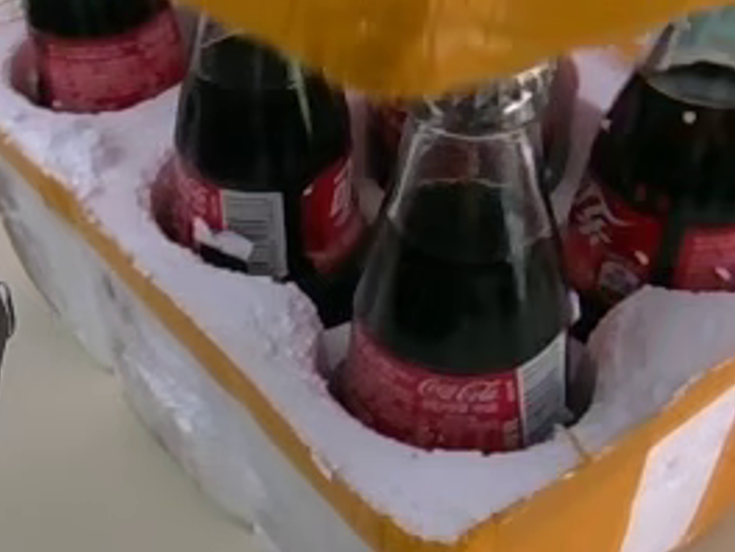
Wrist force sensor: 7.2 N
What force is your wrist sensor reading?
7.2 N
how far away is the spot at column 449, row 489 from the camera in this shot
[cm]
23.5
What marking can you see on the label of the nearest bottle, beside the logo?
There is a black-and-white barcode on the label.
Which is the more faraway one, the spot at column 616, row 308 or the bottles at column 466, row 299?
spot at column 616, row 308
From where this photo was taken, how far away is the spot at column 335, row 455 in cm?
24.2
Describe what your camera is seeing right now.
Several glass bottles of dark cola with red labels sit in the round slots of a white foam holder. The holder has orange-yellow tape around its edge and rests on a pale surface. A blurry orange-yellow object covers part of the view at the top.
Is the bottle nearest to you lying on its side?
No, it is standing upright in its slot.
